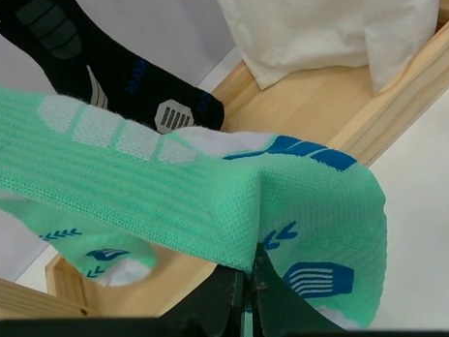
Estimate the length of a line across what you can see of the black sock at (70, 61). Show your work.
Physical size: about 7.8 cm
Edge pixels: (53, 84), (98, 27)
Size in pixels = sqrt((98 - 53)^2 + (84 - 27)^2) = 73 px
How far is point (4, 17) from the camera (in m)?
0.353
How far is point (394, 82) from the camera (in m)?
0.346
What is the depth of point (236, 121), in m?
0.530
